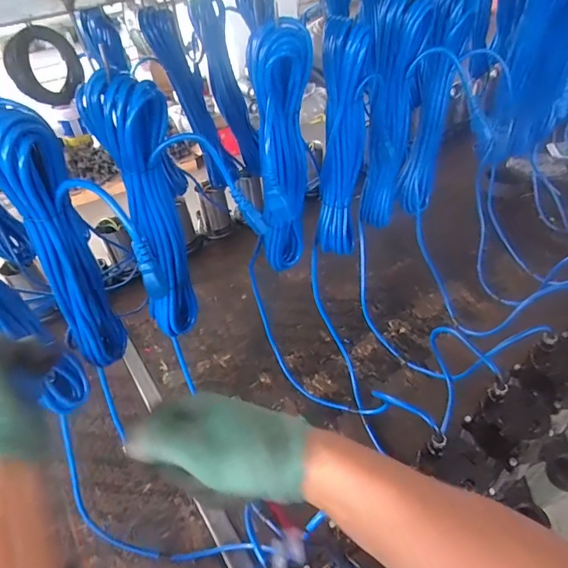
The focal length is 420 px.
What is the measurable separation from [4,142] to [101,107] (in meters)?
0.095

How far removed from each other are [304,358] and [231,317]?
0.243 m

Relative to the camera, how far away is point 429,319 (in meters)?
1.042

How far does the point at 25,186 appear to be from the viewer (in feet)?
1.199

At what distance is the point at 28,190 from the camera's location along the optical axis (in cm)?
37.1

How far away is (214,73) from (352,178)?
39.5cm

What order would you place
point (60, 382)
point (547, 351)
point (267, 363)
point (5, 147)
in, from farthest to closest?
1. point (267, 363)
2. point (547, 351)
3. point (60, 382)
4. point (5, 147)

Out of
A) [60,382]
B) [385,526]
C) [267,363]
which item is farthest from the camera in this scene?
[267,363]

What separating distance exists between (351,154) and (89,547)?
783mm

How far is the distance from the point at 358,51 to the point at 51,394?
565 millimetres

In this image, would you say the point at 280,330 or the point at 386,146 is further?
the point at 280,330

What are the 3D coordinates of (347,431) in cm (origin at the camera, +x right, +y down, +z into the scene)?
(12.6, 29.5, 83.2)

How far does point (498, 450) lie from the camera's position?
561 mm

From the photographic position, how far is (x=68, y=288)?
458mm

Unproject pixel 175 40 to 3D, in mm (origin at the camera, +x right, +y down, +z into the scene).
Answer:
(-196, -437, 748)

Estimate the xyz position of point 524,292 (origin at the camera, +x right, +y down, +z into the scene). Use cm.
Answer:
(69.4, 2.5, 120.2)

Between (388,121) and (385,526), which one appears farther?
(388,121)

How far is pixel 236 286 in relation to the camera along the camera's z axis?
118.5 centimetres

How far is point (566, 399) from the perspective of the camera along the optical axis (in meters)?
0.608

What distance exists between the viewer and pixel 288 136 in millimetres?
538

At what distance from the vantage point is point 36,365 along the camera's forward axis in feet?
1.083

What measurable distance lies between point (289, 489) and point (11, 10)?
46.0 cm

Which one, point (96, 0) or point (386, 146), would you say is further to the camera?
point (386, 146)
